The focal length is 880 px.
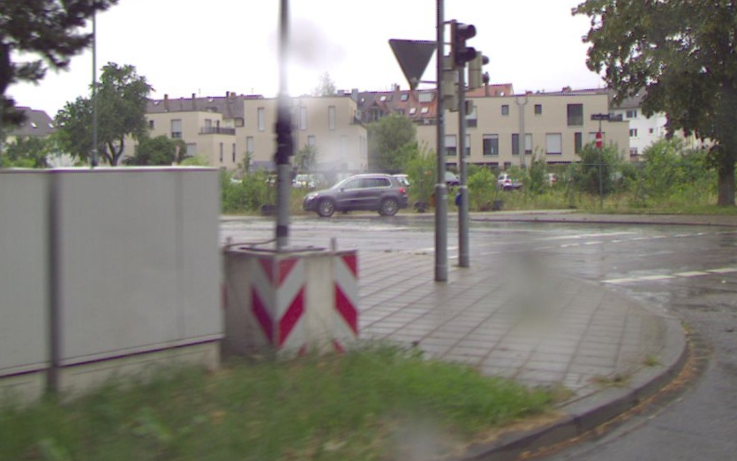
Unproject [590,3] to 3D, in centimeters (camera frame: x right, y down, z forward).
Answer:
(762, -759, 3052)

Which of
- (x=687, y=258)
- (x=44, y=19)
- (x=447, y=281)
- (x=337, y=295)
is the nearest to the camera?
(x=337, y=295)

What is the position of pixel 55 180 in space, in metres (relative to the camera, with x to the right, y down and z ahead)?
(-1.80, -0.27, 4.90)

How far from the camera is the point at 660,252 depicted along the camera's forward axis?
15.0 metres

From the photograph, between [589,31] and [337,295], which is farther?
[589,31]

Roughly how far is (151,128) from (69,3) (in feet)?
29.9

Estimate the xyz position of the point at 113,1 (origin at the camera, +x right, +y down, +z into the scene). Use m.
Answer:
(-4.06, -3.50, 13.43)

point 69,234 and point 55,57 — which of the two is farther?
point 55,57

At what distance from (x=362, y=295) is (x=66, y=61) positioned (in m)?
5.66

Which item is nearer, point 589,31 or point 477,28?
point 477,28

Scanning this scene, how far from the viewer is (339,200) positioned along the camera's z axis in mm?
35500

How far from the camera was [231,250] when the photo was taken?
20.2 feet

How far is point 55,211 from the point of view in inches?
194

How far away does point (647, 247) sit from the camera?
52.0 feet

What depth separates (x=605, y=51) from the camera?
31935 mm

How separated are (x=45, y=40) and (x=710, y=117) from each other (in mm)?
23868

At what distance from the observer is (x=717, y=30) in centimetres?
3001

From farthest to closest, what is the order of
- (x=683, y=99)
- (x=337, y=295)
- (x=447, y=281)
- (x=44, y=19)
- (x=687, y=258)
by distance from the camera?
(x=683, y=99) > (x=687, y=258) > (x=44, y=19) > (x=447, y=281) > (x=337, y=295)

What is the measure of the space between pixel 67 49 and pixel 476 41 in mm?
5505

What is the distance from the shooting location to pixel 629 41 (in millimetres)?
30495

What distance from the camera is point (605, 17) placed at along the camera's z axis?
32.5m

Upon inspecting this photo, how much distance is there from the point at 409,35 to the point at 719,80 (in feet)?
66.0

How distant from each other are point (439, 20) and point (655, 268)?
15.8 feet
